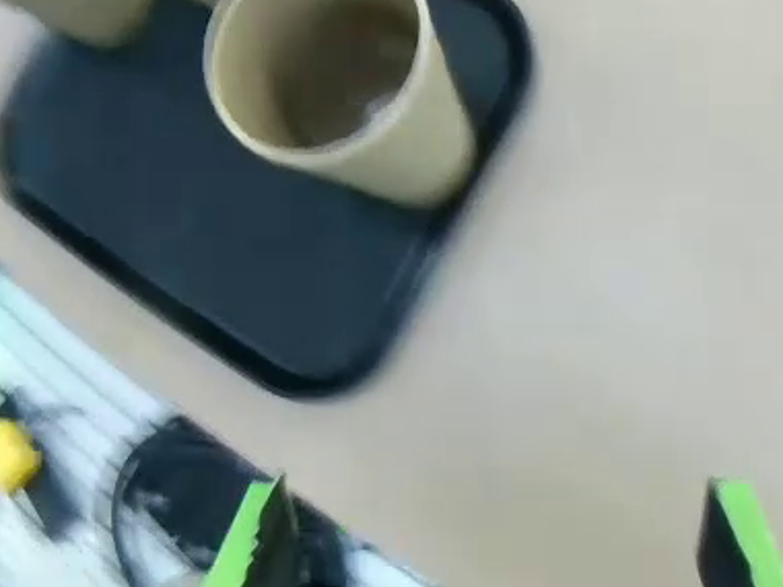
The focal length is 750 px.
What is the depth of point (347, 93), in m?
0.38
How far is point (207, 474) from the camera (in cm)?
57.7
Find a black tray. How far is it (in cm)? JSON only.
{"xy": [287, 270], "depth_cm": 42.8}
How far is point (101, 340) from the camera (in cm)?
44.9
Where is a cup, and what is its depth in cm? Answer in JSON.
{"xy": [324, 64], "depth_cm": 34.5}
